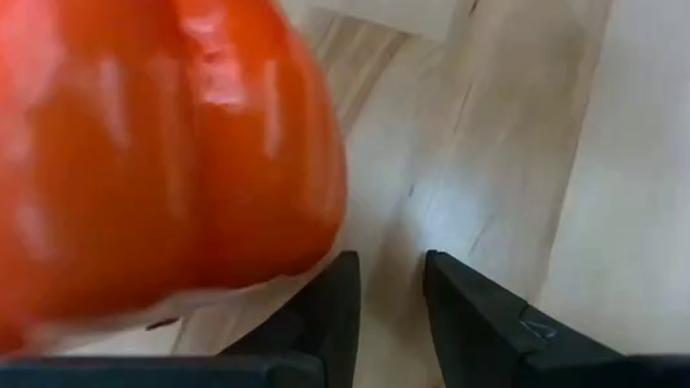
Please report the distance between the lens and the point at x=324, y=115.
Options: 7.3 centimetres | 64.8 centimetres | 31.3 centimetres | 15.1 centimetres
7.3 centimetres
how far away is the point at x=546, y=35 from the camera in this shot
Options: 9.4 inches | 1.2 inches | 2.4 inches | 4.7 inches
4.7 inches
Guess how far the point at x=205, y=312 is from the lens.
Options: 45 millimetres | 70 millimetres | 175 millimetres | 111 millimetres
111 millimetres
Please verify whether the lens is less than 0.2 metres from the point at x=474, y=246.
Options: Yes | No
Yes
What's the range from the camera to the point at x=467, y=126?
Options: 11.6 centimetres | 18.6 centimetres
11.6 centimetres
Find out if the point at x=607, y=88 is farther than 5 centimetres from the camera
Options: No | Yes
Yes
